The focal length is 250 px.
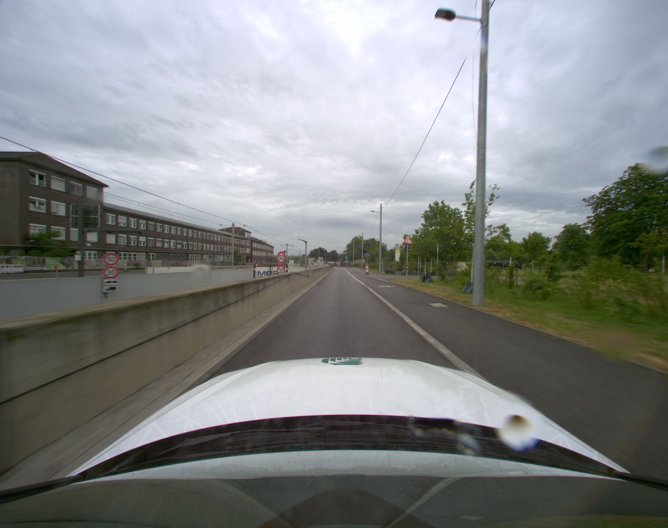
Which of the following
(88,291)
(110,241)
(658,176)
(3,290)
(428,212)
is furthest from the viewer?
(428,212)

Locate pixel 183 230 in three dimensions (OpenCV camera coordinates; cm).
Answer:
(-4535, -918, 7326)

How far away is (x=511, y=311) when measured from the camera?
286 inches

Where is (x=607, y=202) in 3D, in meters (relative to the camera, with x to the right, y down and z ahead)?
(33.80, -7.45, 31.44)

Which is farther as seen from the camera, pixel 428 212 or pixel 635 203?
pixel 428 212

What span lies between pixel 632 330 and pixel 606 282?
779 cm

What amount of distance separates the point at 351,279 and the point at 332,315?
54.8 ft

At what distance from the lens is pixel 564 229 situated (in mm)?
67890

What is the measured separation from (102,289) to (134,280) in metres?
1.88

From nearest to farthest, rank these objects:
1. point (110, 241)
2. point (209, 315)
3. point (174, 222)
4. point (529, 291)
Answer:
1. point (209, 315)
2. point (529, 291)
3. point (110, 241)
4. point (174, 222)

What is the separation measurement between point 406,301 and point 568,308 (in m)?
5.18

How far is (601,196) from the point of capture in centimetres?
3168

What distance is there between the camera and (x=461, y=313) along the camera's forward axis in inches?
281

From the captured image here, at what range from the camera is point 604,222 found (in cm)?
3111

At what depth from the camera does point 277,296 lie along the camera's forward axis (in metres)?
9.25

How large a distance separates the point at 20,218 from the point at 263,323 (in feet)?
170

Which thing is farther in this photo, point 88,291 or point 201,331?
point 88,291

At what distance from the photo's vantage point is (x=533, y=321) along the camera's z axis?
615 cm

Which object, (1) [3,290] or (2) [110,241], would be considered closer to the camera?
(1) [3,290]

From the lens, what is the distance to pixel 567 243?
6644 centimetres

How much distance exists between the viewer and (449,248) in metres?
57.5

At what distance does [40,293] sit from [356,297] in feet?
41.0

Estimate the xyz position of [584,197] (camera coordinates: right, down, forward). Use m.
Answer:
(32.46, -8.45, 32.95)
